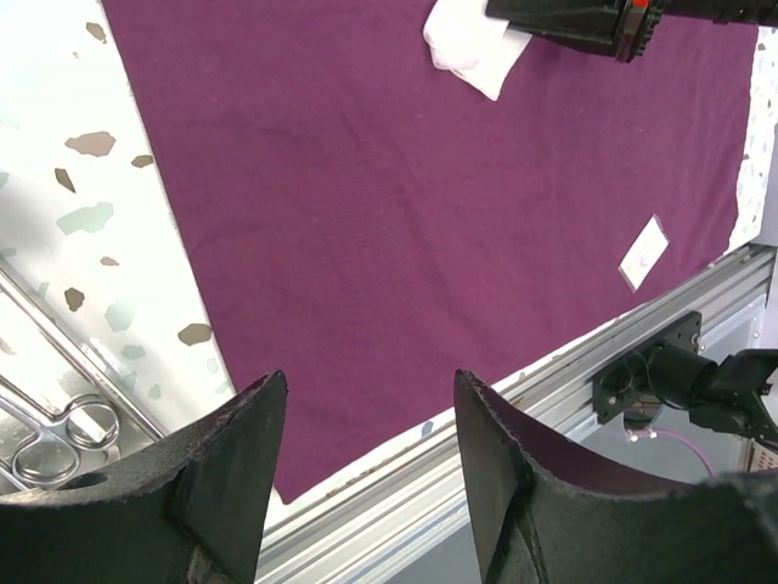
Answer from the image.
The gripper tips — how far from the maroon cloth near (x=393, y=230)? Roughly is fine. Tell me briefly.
Roughly 20 cm.
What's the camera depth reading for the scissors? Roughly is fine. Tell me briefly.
Approximately 26 cm.
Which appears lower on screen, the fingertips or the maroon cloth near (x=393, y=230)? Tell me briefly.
The fingertips are lower in the 2D image.
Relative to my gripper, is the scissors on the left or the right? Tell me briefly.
Left.
